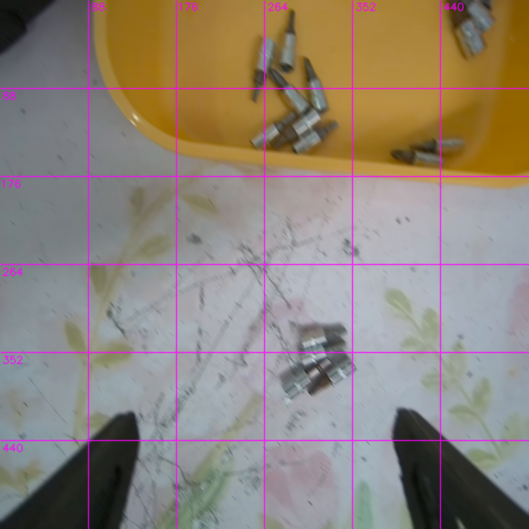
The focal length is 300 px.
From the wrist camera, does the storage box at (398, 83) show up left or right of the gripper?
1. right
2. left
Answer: 1. right
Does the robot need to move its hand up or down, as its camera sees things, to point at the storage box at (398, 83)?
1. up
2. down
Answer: 1. up
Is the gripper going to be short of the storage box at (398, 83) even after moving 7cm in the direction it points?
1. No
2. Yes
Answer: 2. Yes
